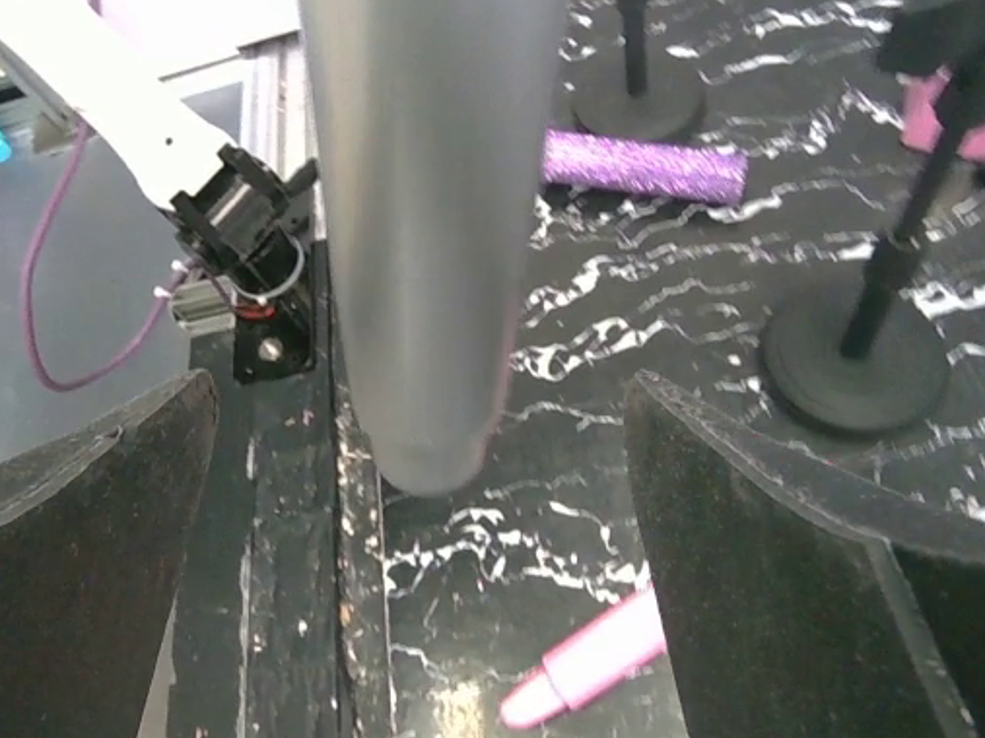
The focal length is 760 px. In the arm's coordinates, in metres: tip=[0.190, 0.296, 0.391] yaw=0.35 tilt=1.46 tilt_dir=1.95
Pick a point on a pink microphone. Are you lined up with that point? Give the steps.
Pink microphone: at (622, 637)
Going straight down, the gripper lands at: (415, 386)
Error right in the picture ≈ 0.024 m
Error up in the picture ≈ 0.005 m (as if seen from straight overhead; perspective puts the point's pixel below the landing spot)
Picture right, in the arm's axes = (cos(yaw), sin(yaw)) = (cos(0.35), sin(0.35)) = (0.939, 0.343)
Picture up, in the arm's axes = (-sin(yaw), cos(yaw)) = (-0.343, 0.939)
Move = error right · picture right + error up · picture up = 0.024 · (0.939, 0.343) + 0.005 · (-0.343, 0.939) = (0.021, 0.013) m
Target = tip + move = (0.190, 0.296) + (0.021, 0.013) = (0.211, 0.309) m
Distance to move = √(0.021² + 0.013²) = 0.025 m
Lined up (within 0.02 m)? 0.025 ≥ 0.02, so no
